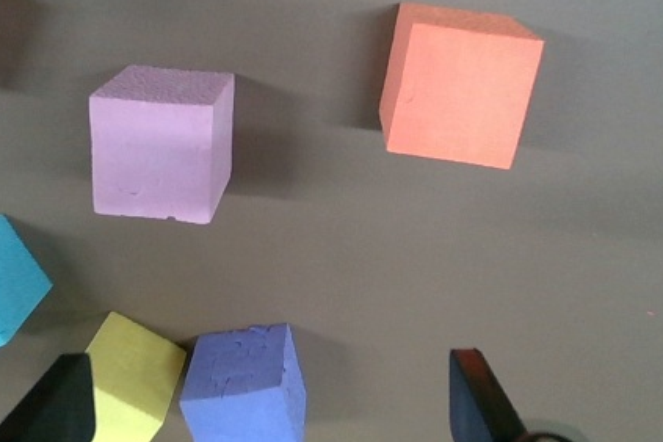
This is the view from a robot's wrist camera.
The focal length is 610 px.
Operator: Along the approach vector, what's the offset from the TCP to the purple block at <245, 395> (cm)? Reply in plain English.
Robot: The axial distance from the jaws to the purple block at <245, 395> is 16.9cm.
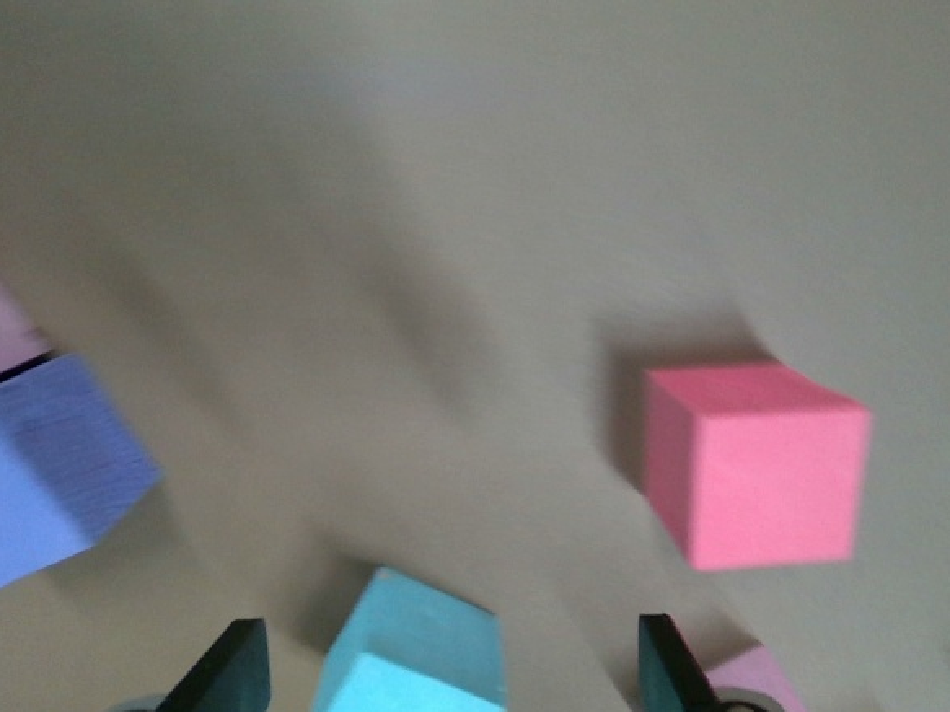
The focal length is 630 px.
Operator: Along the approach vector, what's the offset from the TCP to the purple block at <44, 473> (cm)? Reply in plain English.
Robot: The axial distance from the jaws to the purple block at <44, 473> is 4.9cm.
